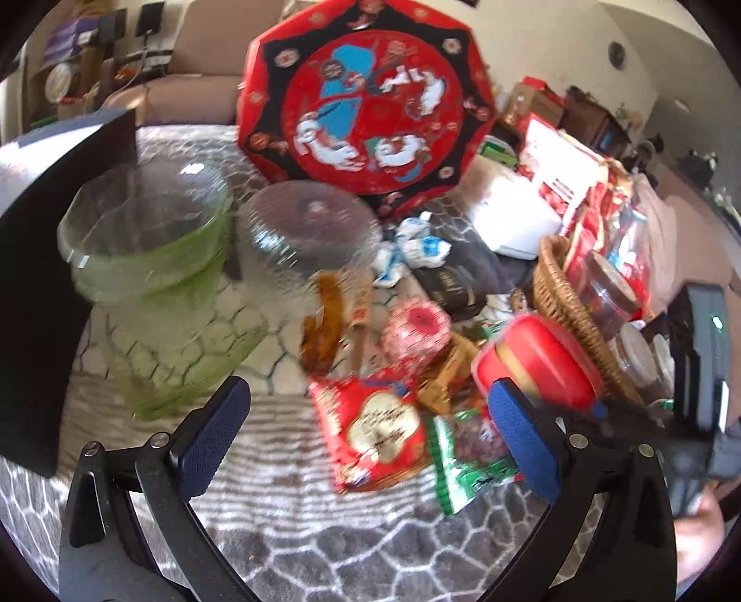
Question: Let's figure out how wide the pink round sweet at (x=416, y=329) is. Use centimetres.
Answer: 5.3 cm.

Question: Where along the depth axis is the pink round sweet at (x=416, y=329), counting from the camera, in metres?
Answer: 0.193 m.

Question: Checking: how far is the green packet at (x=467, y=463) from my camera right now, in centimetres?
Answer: 16.6 cm.

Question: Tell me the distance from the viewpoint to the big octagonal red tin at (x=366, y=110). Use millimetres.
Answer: 233 mm.

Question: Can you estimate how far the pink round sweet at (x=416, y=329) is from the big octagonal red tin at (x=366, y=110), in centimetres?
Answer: 21.1 cm.

